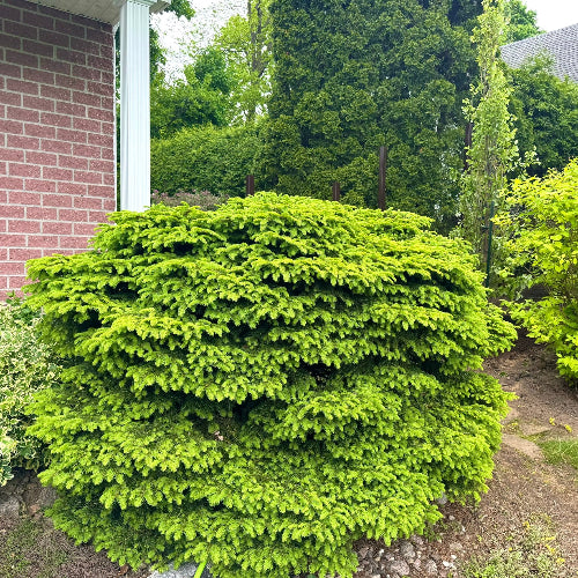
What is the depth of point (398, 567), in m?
2.555
